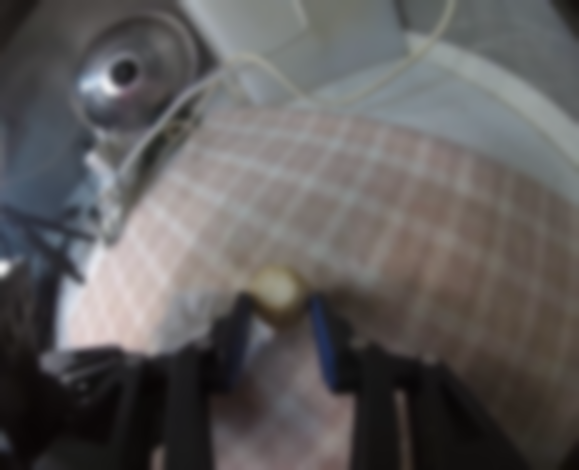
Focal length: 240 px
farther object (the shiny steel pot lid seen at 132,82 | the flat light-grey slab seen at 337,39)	shiny steel pot lid
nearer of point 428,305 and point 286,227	point 428,305
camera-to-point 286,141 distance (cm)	23.1
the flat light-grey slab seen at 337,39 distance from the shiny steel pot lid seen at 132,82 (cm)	38.7
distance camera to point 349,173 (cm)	18.3
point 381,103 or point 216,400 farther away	point 381,103
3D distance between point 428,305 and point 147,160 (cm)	43.1
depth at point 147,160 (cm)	34.2
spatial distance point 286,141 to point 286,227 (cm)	10.3
